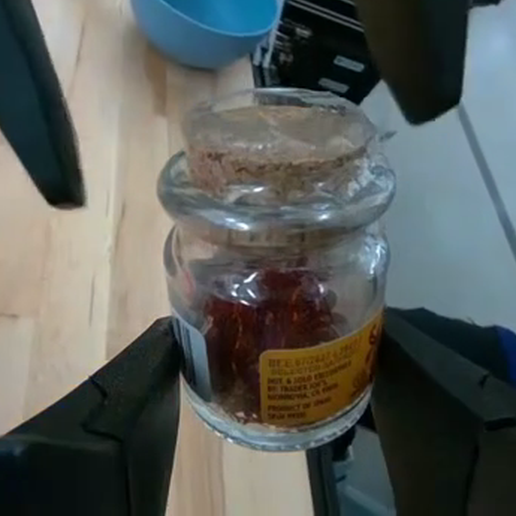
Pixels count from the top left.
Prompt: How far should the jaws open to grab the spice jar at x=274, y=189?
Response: 0.037 m

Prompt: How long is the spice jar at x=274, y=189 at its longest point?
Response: 0.065 m

